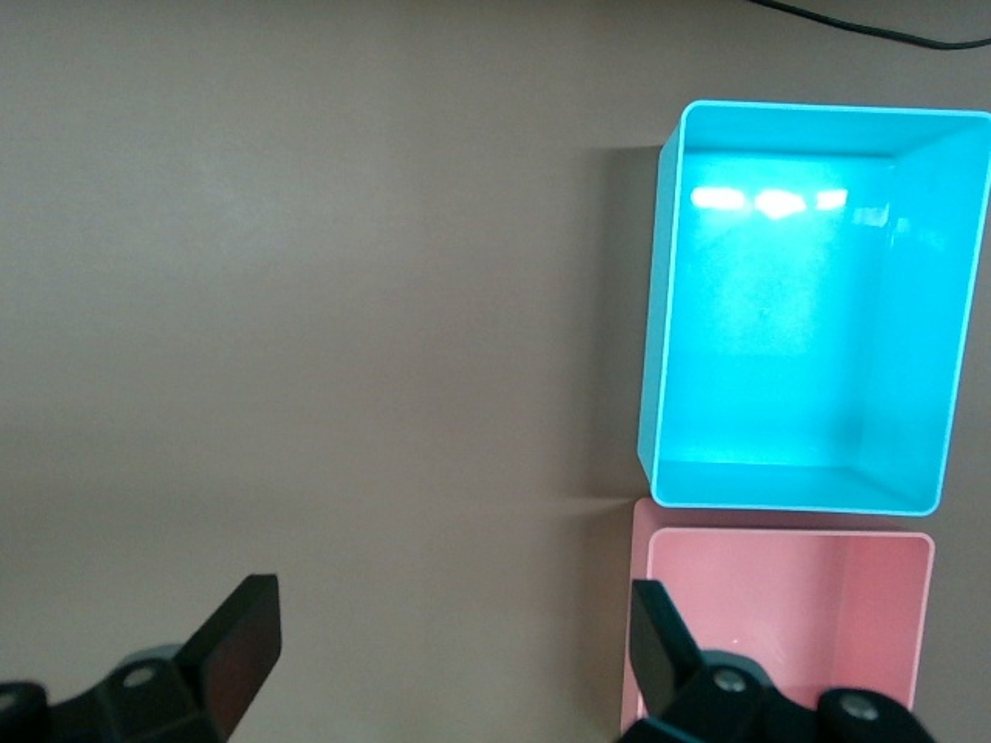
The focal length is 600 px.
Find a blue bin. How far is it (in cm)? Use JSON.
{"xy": [816, 231], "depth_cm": 55.9}
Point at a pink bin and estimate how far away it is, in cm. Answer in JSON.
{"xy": [824, 604], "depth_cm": 60.2}
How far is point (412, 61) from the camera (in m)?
0.539
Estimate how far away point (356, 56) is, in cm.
53.8
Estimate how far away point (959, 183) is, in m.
0.475
